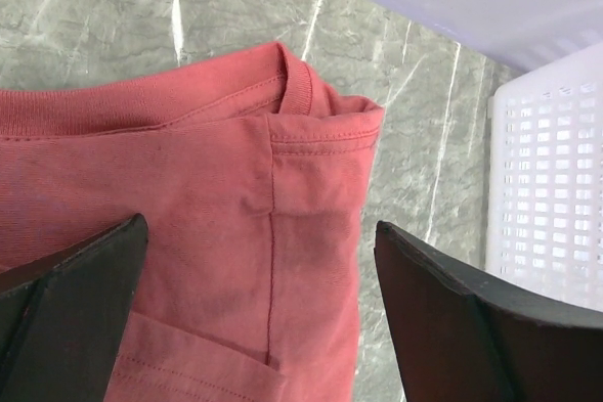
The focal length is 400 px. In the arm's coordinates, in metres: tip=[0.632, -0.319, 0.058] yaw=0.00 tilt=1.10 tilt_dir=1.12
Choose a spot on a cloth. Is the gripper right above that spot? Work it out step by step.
Cloth: at (242, 158)
Spot straight below the gripper: (226, 225)
Gap right in the image ≈ 0.004 m
Gap up in the image ≈ 0.027 m
Image right, in the arm's axes = (cos(yaw), sin(yaw)) = (cos(0.00), sin(0.00)) = (1.000, 0.000)
Image up, in the arm's axes = (-sin(yaw), cos(yaw)) = (0.000, 1.000)
Move = gap right × image right + gap up × image up = 0.004 × (1.000, 0.000) + 0.027 × (0.000, 1.000) = (0.004, 0.027) m
Goal = tip + move = (0.632, -0.319) + (0.004, 0.027) = (0.636, -0.292) m
Distance to move = √(0.004² + 0.027²) = 0.027 m
Lined up (within 0.02 m)? 0.027 ≥ 0.02, so no
